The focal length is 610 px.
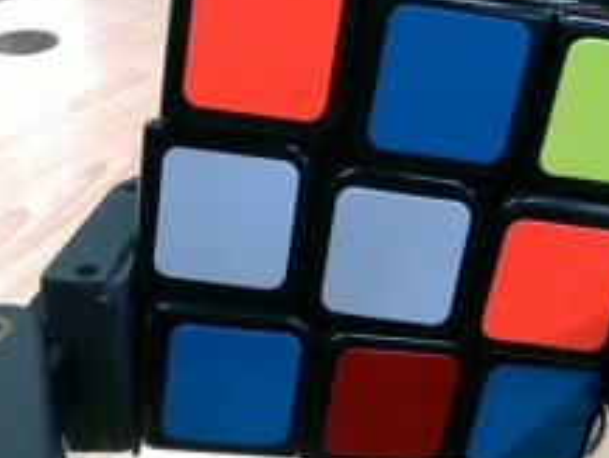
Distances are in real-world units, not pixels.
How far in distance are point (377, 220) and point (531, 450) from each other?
0.039m

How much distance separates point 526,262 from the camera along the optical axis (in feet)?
0.255

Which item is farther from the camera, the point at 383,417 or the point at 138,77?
the point at 138,77

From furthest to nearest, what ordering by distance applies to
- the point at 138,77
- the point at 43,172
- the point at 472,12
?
1. the point at 138,77
2. the point at 43,172
3. the point at 472,12

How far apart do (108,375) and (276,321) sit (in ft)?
0.072

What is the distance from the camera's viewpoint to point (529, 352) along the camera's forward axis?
82mm

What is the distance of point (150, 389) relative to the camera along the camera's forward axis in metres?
0.082

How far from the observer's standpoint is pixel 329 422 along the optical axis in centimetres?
8.4

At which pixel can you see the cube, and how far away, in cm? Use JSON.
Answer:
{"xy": [413, 203], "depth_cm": 7.6}

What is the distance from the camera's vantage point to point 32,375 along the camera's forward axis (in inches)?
2.50

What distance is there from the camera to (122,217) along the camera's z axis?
0.296 feet

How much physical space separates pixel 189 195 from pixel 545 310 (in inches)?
1.89

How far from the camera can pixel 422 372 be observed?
3.23 inches

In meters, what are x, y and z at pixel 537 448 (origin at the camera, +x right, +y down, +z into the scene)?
(0.032, 0.030, 0.085)

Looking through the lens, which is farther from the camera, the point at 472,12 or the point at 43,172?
the point at 43,172

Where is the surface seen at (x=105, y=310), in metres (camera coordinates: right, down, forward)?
(-0.024, 0.010, 0.074)

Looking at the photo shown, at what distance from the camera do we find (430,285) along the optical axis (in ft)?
0.260

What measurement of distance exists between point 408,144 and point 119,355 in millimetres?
44
